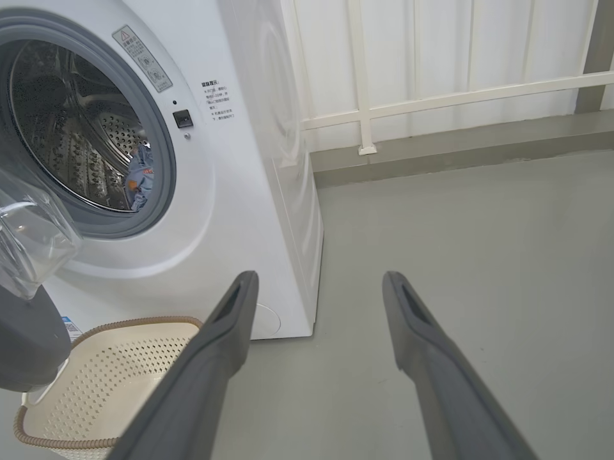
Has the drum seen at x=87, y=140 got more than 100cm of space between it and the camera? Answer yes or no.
No
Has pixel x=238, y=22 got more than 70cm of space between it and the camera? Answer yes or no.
No
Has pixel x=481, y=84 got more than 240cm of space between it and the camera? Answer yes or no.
No
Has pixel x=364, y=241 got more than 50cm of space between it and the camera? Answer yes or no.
Yes
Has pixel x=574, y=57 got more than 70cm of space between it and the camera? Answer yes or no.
Yes
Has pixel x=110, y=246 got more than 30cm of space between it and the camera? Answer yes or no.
Yes
